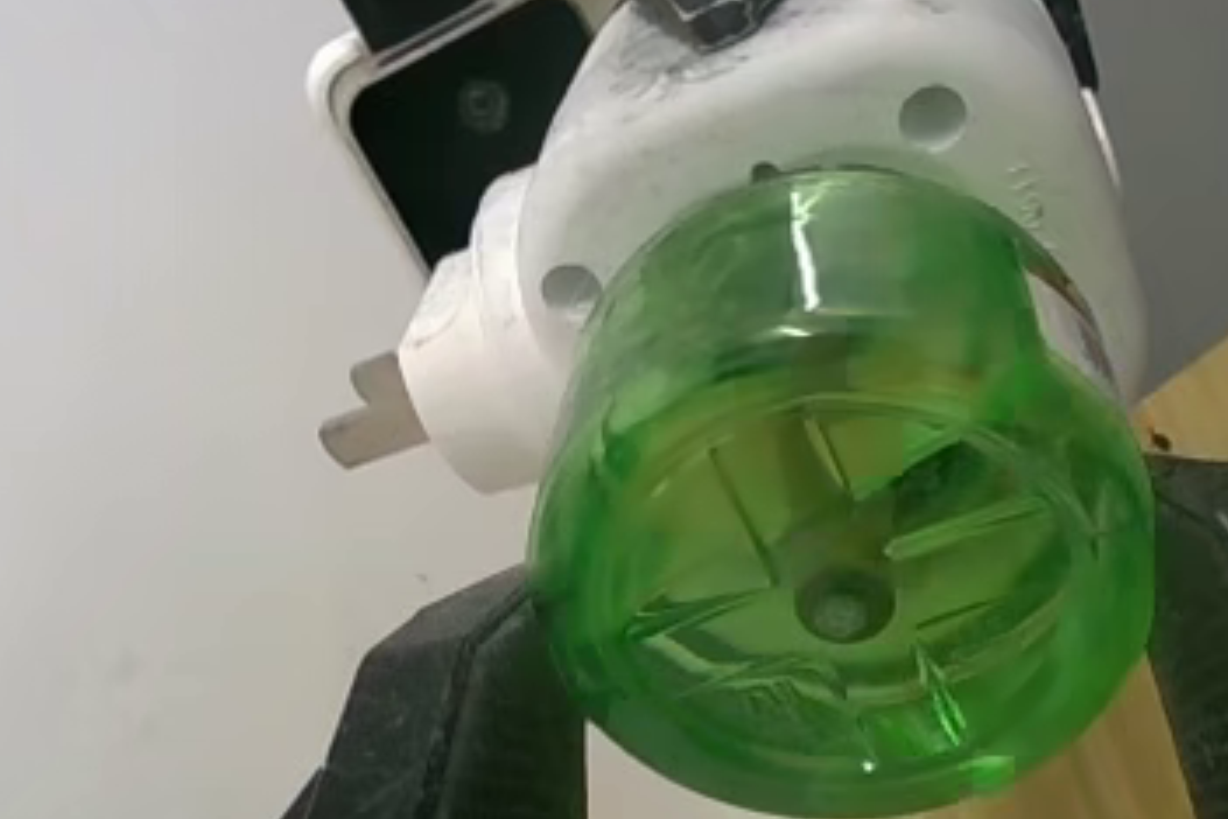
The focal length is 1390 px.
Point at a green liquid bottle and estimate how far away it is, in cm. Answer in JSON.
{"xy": [848, 509], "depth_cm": 9.4}
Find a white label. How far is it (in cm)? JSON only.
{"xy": [1096, 362], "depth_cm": 9.7}
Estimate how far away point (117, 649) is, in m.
0.416
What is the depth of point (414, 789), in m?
0.072
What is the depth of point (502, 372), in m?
0.134
